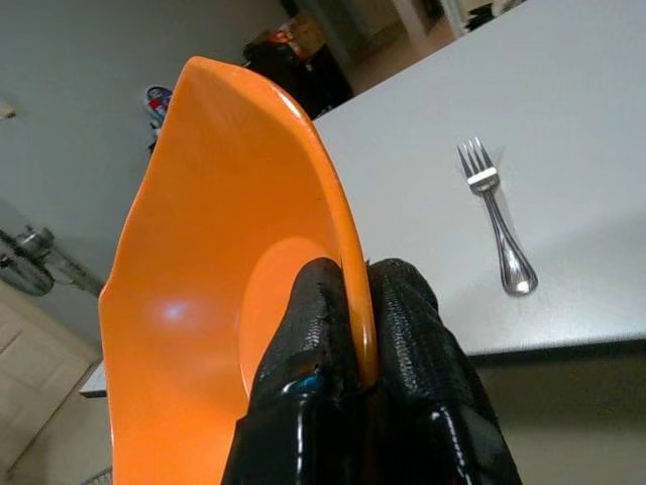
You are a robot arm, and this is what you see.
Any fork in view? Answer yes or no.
yes
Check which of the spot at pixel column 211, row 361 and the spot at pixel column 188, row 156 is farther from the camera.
the spot at pixel column 211, row 361
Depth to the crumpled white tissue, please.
no crumpled white tissue visible
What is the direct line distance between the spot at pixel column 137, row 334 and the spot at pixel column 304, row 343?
roughly 16.9 cm
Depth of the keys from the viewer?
no keys in view
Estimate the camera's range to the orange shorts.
orange shorts not found
